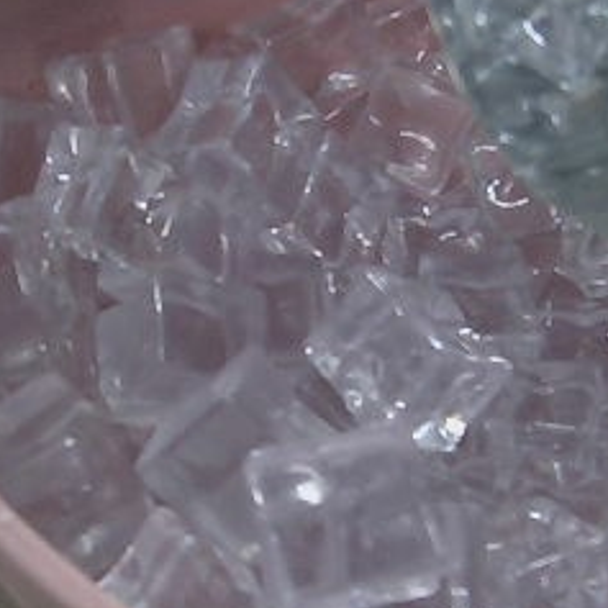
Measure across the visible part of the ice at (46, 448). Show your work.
True size: about 2.7 cm
Edges: (0, 402), (133, 534)
Size in the image = sqrt((133 - 0)^2 + (534 - 402)^2) = 187 px
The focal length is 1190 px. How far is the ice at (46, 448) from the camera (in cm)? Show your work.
Depth = focal length * true size / size in the image = 1190 * 2.7 / 187 = 17.2 cm
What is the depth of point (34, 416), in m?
0.175
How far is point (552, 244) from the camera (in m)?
0.211
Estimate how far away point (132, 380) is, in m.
0.189
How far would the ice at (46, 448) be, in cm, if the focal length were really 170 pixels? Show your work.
Depth = focal length * true size / size in the image = 170 * 2.7 / 187 = 2.5 cm
